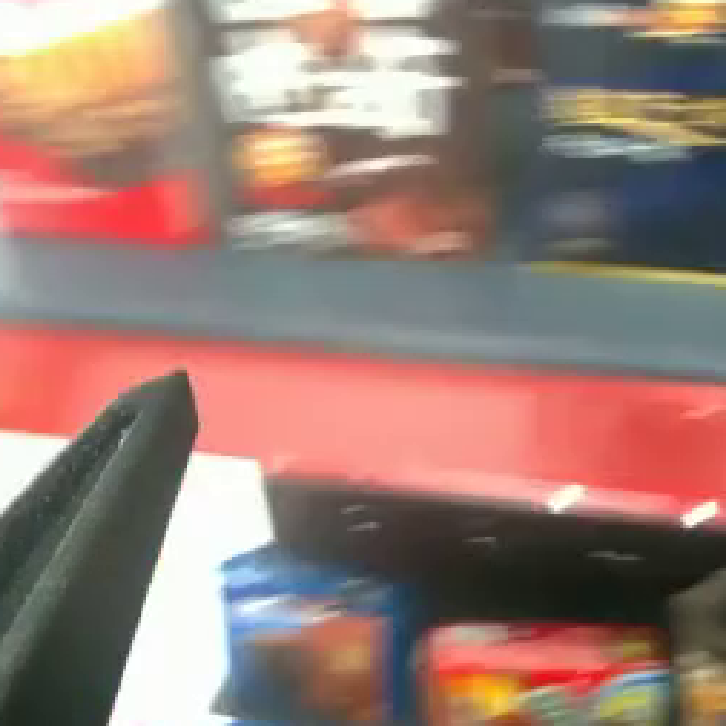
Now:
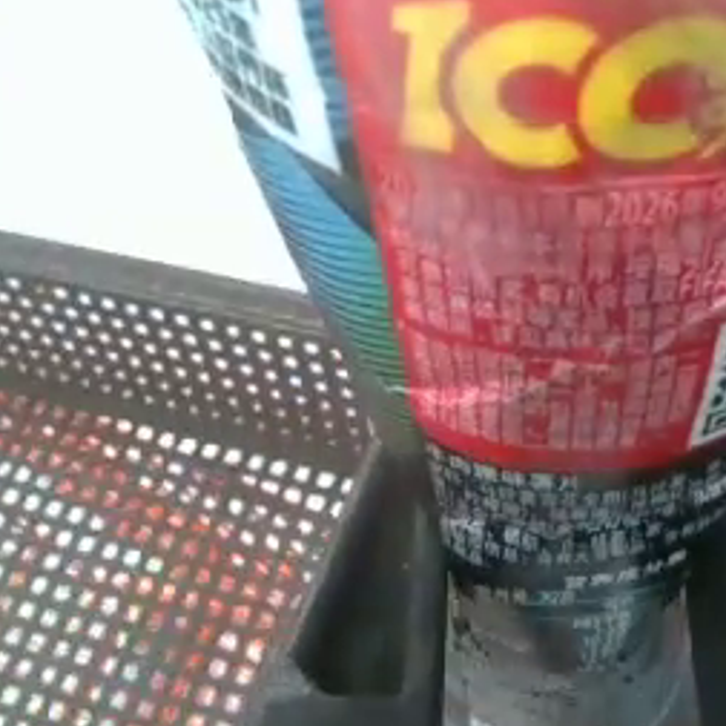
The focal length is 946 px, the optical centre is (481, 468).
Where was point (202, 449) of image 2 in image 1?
out of view
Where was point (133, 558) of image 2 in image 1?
out of view
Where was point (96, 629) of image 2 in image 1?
out of view
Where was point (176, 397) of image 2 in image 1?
out of view
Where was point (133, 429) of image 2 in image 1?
out of view
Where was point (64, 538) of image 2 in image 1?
out of view
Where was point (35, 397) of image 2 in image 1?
out of view
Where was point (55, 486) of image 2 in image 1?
out of view
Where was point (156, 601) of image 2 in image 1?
out of view
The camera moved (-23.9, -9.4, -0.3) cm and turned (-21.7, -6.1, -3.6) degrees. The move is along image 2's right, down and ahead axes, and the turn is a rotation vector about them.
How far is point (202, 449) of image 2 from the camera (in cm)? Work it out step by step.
Same point in image 1: out of view, so can't triangulate
Depth by eye ~ 41.2 cm
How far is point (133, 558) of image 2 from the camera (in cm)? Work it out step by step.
Same point in image 1: out of view, so can't triangulate
Depth by eye ~ 39.4 cm
